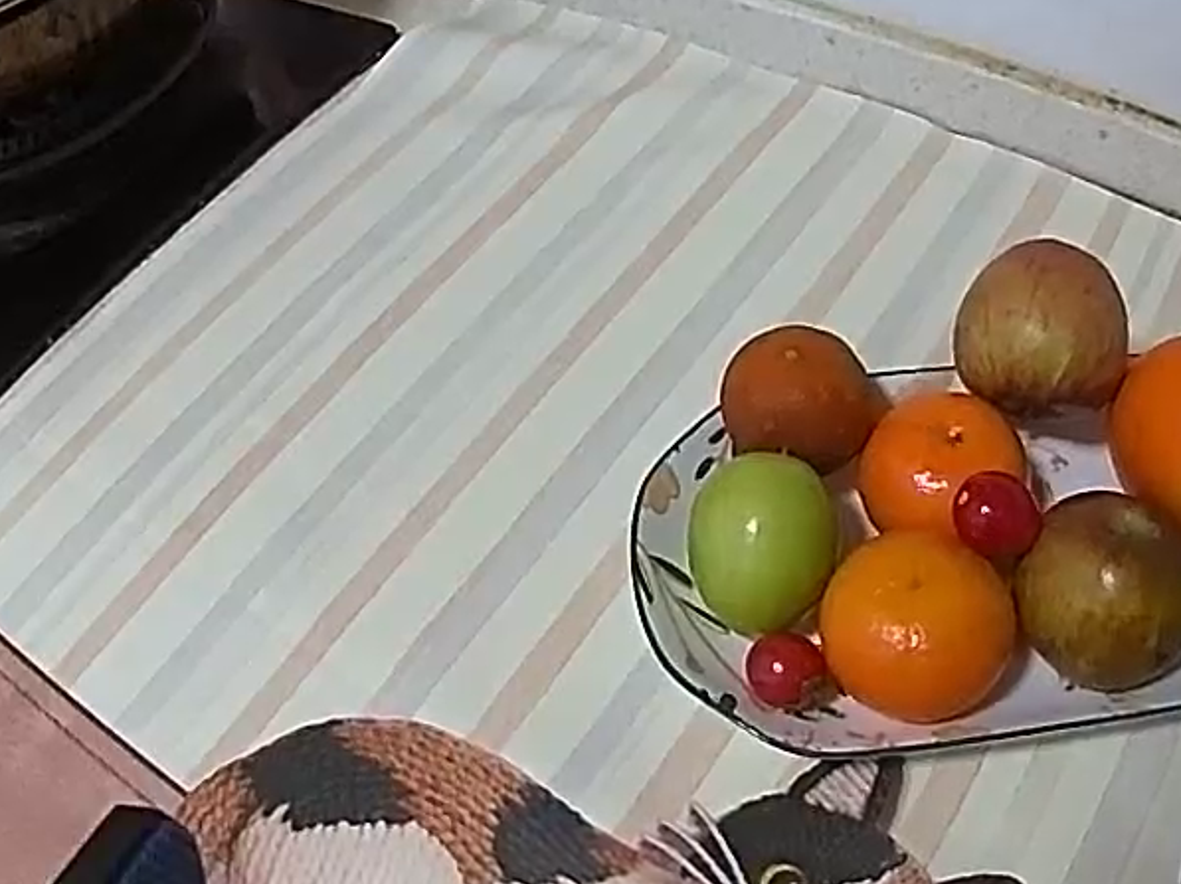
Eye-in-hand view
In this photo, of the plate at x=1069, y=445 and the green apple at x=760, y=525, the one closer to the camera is the green apple.
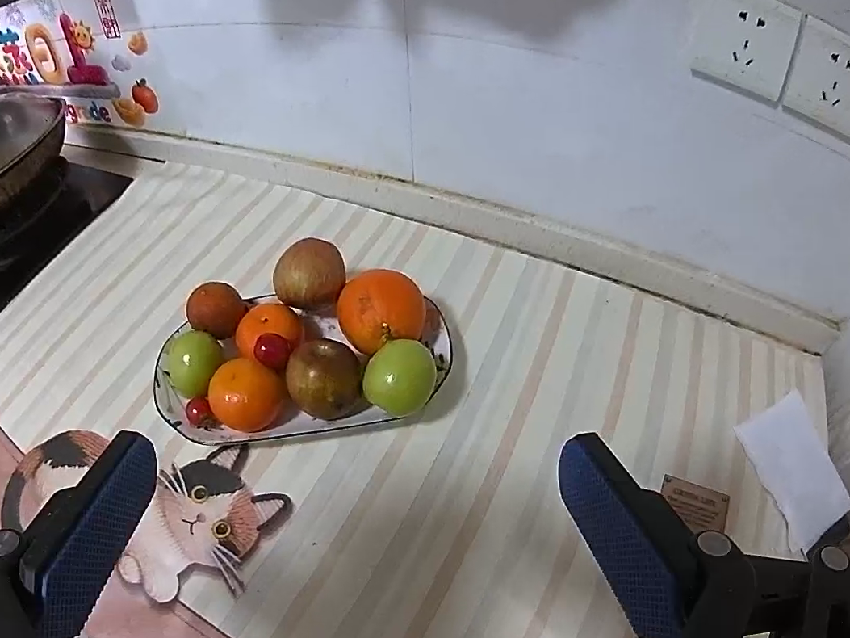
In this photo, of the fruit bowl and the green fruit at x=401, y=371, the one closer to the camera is the green fruit.
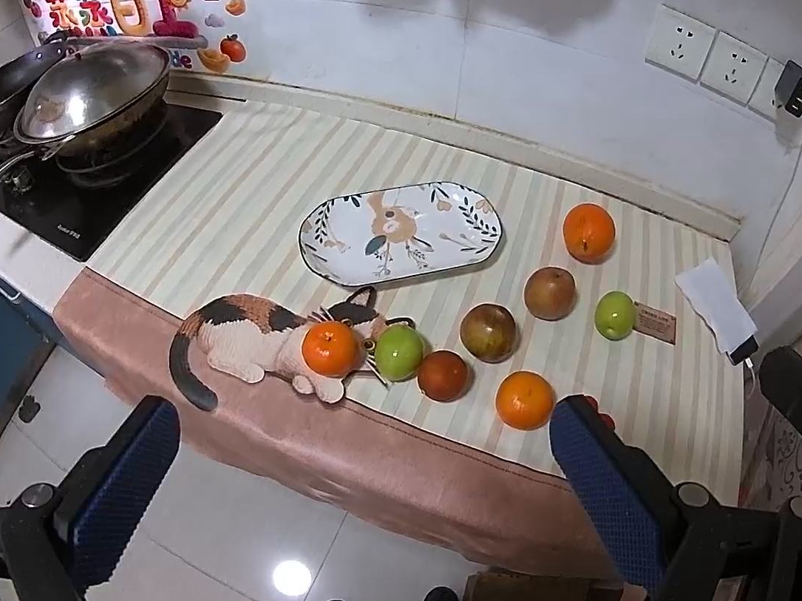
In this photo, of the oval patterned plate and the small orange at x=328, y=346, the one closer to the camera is the small orange.
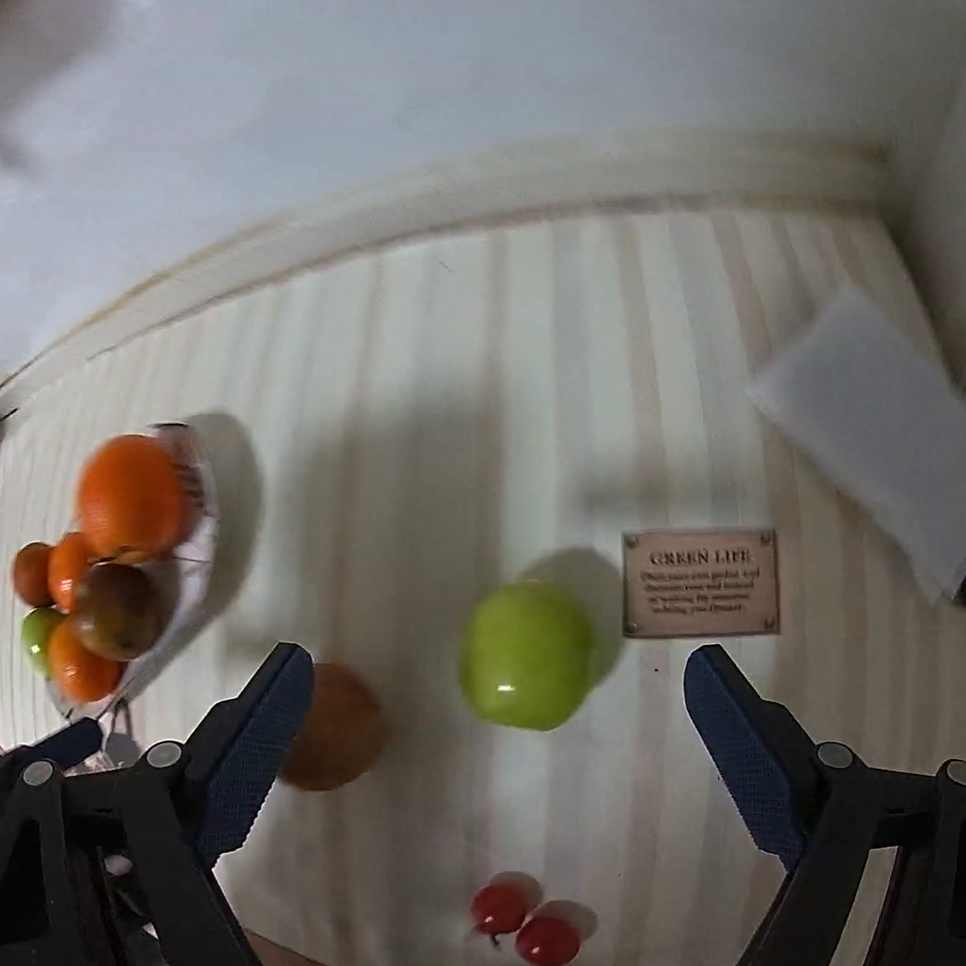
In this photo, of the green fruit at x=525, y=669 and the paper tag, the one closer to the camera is the green fruit.
